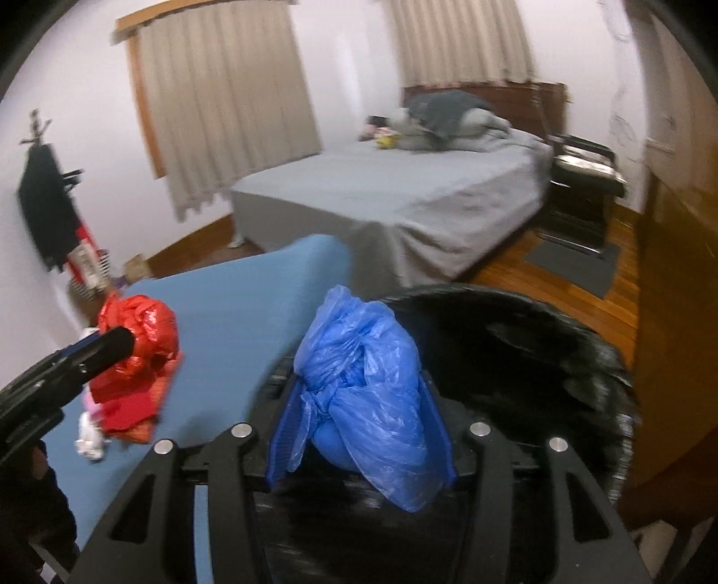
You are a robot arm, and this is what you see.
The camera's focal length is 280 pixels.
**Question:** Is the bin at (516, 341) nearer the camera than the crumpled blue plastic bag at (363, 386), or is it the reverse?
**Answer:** It looks like the crumpled blue plastic bag is nearer.

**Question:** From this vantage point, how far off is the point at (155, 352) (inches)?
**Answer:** Depth: 4.9in.

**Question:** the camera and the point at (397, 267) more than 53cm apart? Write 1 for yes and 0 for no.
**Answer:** 1

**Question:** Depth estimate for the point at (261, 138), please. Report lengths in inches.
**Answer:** Its depth is about 85.4in.

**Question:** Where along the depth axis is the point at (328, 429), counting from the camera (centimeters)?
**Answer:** It's roughly 10.1cm from the lens.

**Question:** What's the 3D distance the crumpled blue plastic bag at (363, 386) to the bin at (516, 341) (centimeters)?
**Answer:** Best guess: 25.5cm.

